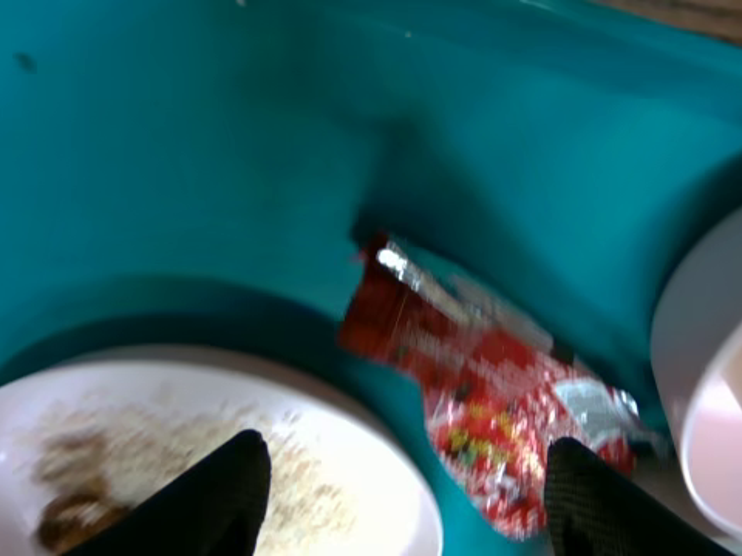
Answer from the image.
How far must I push the gripper forward so the fingertips line up with the plate @ 180,385? [mm] Answer: ~65 millimeters
Left or right of the gripper: the plate @ 180,385? Answer: Left
